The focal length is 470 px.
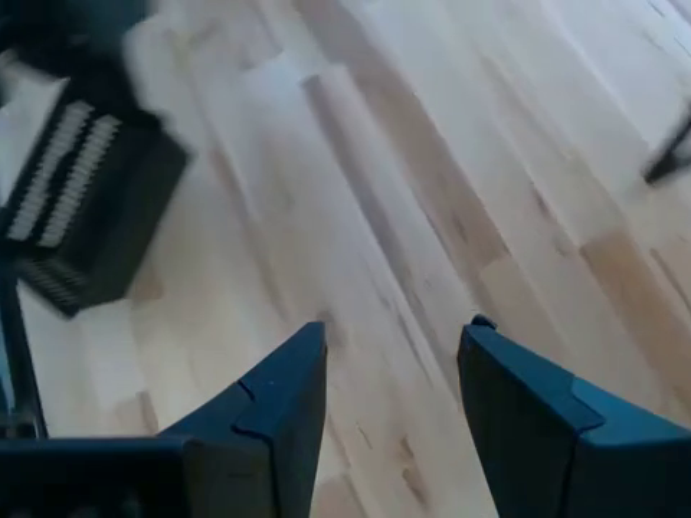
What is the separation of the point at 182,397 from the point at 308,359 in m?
0.324

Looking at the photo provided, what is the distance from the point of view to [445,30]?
1.380 feet

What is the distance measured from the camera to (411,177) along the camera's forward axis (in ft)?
1.271

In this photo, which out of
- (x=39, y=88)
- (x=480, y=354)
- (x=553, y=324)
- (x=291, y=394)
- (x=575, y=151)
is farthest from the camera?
(x=39, y=88)

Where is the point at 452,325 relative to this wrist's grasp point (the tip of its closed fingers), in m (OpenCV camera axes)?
(0.069, 0.031, 0.241)

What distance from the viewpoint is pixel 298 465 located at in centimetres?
7.3

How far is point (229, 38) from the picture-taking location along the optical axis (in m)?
0.462

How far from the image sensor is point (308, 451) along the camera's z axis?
81 mm

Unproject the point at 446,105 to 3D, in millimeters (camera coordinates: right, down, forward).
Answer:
(87, -131, 400)

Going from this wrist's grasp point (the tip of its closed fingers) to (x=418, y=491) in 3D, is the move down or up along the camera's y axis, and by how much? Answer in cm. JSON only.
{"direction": "down", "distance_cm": 14.3}

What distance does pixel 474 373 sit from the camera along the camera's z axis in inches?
3.67

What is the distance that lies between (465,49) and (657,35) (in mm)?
156

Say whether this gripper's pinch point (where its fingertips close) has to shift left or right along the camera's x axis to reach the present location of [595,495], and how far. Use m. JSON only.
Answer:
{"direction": "right", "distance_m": 0.019}

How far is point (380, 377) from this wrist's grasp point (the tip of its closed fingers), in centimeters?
25.0

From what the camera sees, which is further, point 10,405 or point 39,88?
point 39,88

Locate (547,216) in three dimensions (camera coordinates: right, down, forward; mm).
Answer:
(157, -33, 360)

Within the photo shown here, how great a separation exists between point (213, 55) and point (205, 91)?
41 millimetres

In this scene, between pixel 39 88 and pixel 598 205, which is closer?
pixel 598 205

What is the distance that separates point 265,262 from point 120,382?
0.502 ft

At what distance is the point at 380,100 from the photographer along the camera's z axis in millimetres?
413

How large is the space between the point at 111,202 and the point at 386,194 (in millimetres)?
212

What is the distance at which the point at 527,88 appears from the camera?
39.1 centimetres

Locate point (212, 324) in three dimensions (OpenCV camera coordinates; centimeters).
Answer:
(-10.8, 5.3, 38.2)

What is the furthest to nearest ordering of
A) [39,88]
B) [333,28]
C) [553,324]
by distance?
[39,88], [333,28], [553,324]

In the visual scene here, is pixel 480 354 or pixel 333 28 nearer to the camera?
pixel 480 354

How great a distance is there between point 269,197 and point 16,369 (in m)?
0.262

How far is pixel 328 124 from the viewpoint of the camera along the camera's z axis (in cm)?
41.5
